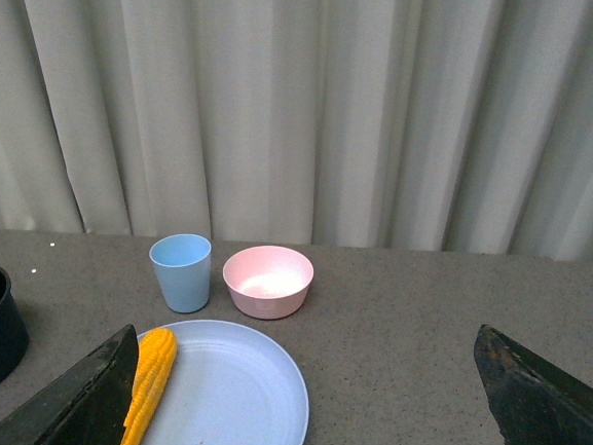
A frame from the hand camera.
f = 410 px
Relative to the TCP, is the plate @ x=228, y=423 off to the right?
No

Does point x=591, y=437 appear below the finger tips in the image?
Yes

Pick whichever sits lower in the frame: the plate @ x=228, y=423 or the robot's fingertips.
The plate @ x=228, y=423

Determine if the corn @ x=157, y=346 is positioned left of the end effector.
Yes

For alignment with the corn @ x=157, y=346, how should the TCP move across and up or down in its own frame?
12.0 centimeters to the left and 23.7 centimeters down

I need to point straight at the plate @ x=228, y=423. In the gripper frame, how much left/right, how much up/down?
4.3 centimeters to the left and 27.6 centimeters down

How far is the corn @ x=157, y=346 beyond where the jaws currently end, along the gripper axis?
23.8 centimeters

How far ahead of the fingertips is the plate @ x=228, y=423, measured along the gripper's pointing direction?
17.6 centimeters

